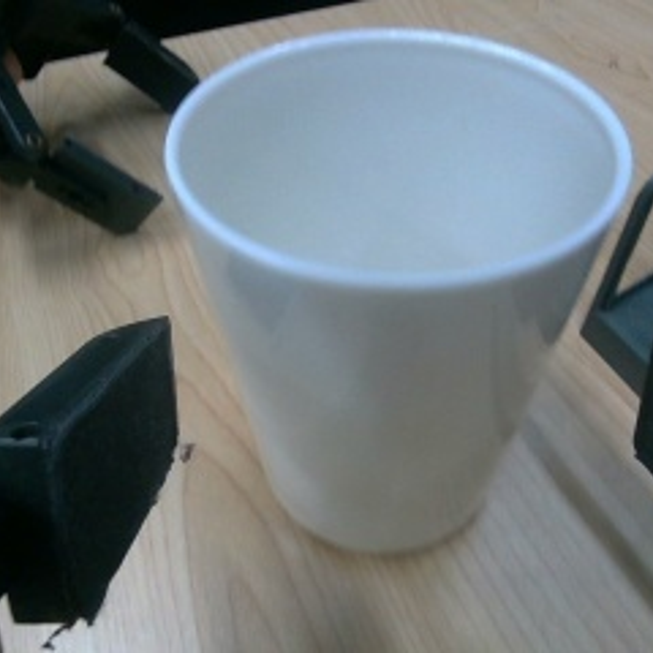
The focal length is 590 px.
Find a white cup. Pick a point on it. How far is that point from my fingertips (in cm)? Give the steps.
Where the fingertips would meet: pixel (394, 360), depth ≈ 11.2 cm
White cup: pixel (401, 161), depth ≈ 12.9 cm
Forward = object depth - fingertip depth = 12.9 - 11.2 = 1.7 cm
Right of the fingertips ≈ 0.3 cm
Down from the fingertips ≈ -4.2 cm
Total distance = √(forward² + right² + down²) = √(1.7² + 0.3² + (-4.2)²) = 4.5 cm
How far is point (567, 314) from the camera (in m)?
0.094
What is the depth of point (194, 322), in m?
0.207
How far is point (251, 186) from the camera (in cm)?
11.9
